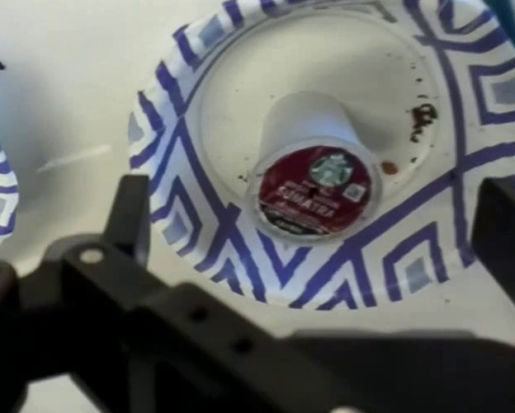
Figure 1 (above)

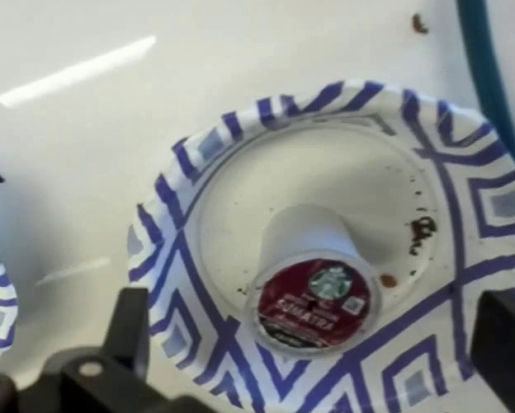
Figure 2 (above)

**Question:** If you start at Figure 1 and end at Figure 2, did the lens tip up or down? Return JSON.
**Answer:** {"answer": "up"}

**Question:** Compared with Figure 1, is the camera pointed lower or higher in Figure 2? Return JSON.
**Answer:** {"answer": "higher"}

